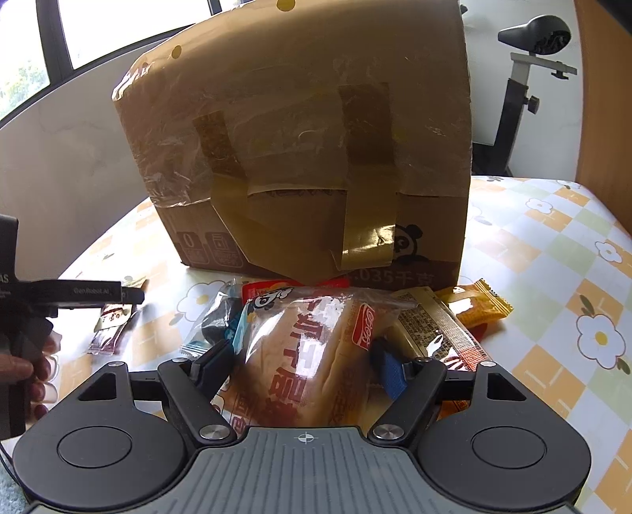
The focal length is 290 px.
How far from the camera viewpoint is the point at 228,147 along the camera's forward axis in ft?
0.632

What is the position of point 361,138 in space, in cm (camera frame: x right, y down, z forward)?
(3.2, -8.1, 15.8)

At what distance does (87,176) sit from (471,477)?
4.065 feet

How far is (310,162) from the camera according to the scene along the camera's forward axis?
0.180m

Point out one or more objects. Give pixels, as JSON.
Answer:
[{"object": "clear-bagged bread bun", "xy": [311, 355]}]

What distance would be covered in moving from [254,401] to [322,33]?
0.595ft

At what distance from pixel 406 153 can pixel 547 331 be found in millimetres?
166

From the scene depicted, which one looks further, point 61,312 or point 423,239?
point 61,312

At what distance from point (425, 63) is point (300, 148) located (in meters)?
0.094

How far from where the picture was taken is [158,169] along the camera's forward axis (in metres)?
0.233

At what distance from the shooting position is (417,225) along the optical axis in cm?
18.5

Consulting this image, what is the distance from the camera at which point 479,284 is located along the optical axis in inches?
8.08

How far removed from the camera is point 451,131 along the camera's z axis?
137 millimetres

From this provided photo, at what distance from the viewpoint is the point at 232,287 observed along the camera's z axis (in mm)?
274

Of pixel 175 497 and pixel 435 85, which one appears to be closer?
pixel 175 497

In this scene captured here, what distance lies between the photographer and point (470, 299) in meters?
0.189

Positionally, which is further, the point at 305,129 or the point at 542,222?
the point at 542,222

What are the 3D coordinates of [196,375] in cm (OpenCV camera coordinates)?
(-3.7, 3.3, 9.2)
